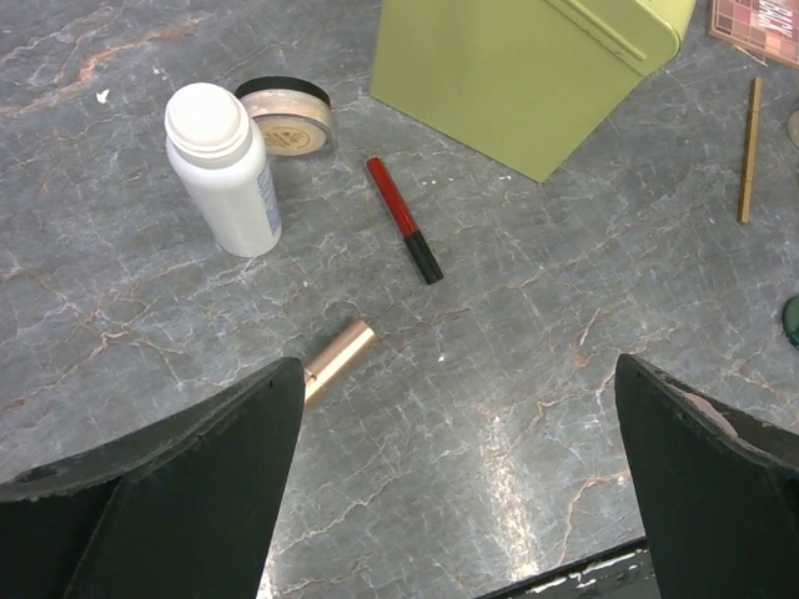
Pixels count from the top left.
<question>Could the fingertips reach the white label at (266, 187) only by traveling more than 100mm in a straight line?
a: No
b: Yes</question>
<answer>b</answer>
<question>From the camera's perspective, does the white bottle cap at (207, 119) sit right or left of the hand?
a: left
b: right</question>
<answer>a</answer>
